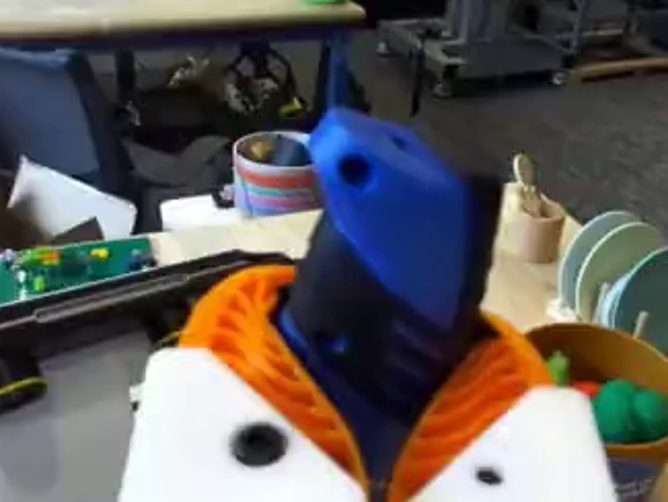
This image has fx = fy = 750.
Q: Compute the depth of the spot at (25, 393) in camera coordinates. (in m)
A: I'd estimate 0.24m.
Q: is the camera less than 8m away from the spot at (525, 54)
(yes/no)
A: Yes
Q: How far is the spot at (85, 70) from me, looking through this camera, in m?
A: It's 1.27m away.
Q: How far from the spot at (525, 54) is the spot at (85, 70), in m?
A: I get 3.33m.
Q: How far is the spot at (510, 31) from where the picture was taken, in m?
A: Depth: 4.27m.
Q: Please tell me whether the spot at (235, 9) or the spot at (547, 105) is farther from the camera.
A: That's the spot at (547, 105).
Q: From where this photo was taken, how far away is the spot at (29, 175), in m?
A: Close to 1.12m.
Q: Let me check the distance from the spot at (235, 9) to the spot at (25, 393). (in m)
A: It comes to 2.17m.
